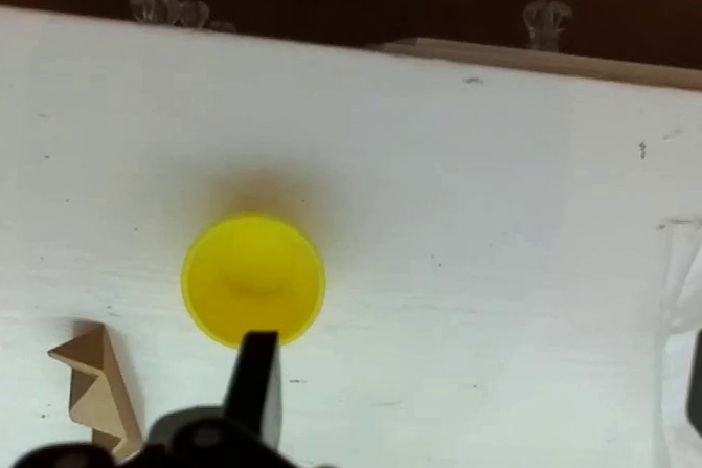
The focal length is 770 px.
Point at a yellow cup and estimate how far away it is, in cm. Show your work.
Position in the image: (254, 279)
Edge pixels: (182, 285), (323, 273)
Span in the image = √((323 - 182)² + (285 - 273)²) = 142 px
True span ≈ 5.8 cm
Distance from the camera = focal length × true span / span in the image = 770 × 5.8 / 142 = 31.5 cm
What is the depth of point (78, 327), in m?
0.351
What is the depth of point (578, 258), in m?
0.354
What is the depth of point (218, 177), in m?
0.335
